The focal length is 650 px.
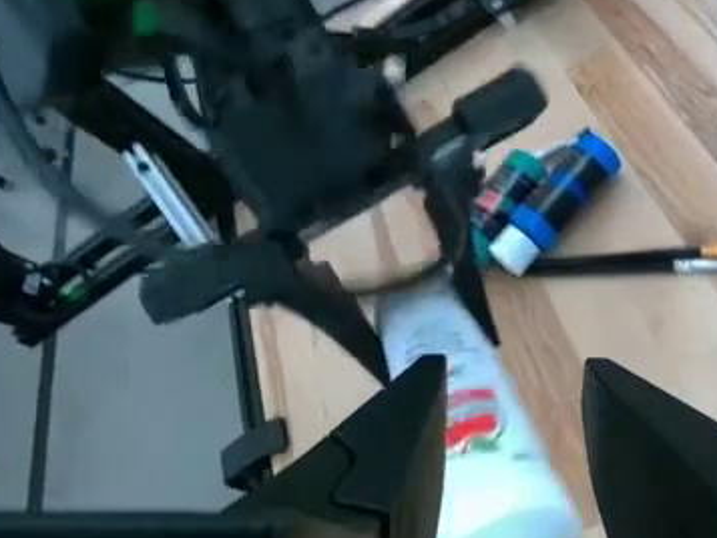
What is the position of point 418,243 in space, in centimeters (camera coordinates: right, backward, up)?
(4.7, -49.2, 1.9)

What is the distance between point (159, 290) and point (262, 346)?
280mm

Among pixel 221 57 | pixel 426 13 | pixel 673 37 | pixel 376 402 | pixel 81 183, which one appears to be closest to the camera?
pixel 376 402

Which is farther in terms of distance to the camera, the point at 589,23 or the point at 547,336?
the point at 589,23

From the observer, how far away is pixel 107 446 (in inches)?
78.04

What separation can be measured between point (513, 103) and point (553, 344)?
0.191 m

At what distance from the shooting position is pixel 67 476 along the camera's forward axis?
2028 mm

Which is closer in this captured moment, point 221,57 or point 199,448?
point 221,57

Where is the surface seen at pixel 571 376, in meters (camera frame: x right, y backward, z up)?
(0.127, -0.374, -0.064)

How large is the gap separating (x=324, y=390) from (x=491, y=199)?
184 millimetres

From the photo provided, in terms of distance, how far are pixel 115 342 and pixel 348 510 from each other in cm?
227.5

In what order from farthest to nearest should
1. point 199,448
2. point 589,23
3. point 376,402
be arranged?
point 199,448 → point 589,23 → point 376,402

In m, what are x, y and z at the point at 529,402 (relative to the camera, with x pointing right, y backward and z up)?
(0.103, -0.382, -0.081)

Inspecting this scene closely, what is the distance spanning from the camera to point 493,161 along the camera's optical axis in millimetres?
484

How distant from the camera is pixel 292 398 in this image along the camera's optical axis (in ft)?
1.631

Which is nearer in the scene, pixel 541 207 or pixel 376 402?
pixel 376 402

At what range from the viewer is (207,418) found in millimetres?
1794

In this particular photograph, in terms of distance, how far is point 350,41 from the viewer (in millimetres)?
547

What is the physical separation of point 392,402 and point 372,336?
0.199m

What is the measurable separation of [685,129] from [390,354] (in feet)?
0.881

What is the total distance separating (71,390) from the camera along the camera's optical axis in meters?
2.215

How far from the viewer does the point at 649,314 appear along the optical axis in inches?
14.19

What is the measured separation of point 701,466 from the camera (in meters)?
0.063
